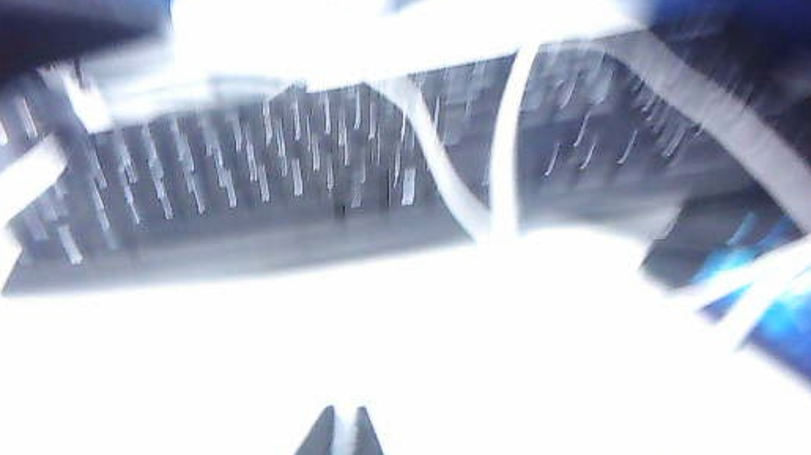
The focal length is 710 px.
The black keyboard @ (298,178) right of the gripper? no
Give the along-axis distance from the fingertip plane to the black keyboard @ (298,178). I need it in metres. 0.251 metres
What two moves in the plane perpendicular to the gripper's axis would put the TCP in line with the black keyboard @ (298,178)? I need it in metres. left: 0.056 metres, then down: 0.135 metres
